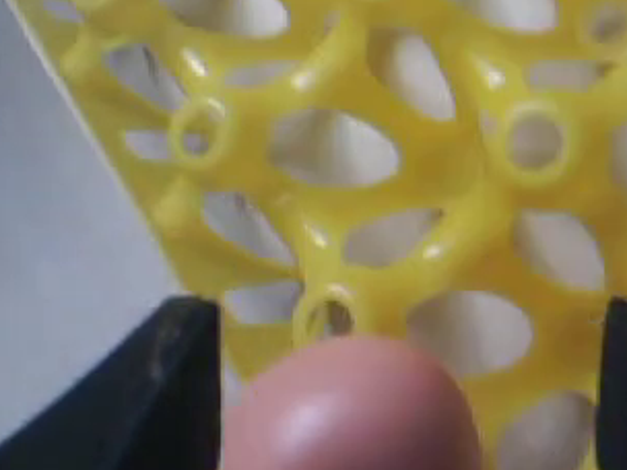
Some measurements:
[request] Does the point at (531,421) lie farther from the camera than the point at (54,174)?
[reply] no
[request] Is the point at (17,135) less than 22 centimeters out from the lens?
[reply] no
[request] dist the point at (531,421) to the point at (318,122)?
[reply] 7.8 centimeters
